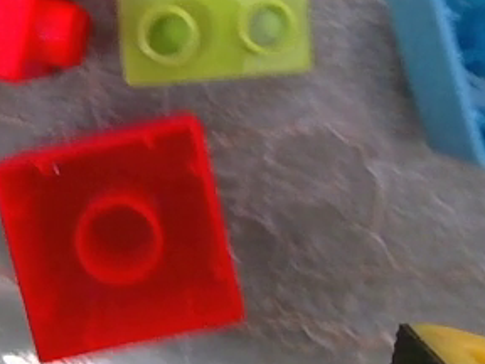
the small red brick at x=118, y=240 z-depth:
10.3 cm
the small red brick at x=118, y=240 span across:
3.2 cm
